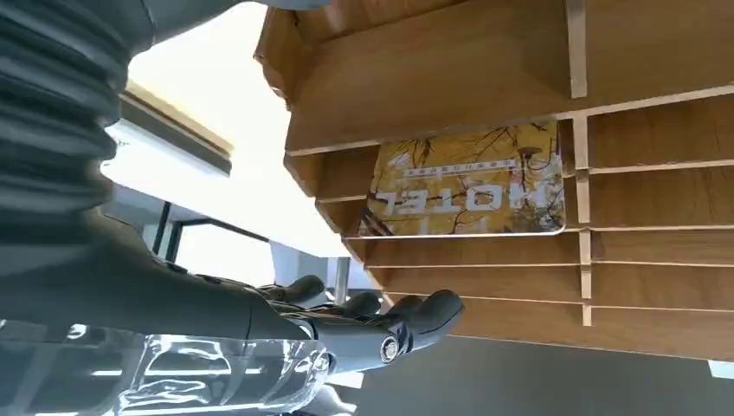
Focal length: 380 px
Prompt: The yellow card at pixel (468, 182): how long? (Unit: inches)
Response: about 2.0 inches

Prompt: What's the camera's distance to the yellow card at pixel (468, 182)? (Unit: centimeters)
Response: about 10.0 centimeters

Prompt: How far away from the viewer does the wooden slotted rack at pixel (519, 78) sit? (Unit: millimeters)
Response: about 105 millimeters

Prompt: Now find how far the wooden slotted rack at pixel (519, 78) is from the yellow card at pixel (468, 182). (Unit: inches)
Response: about 1.3 inches

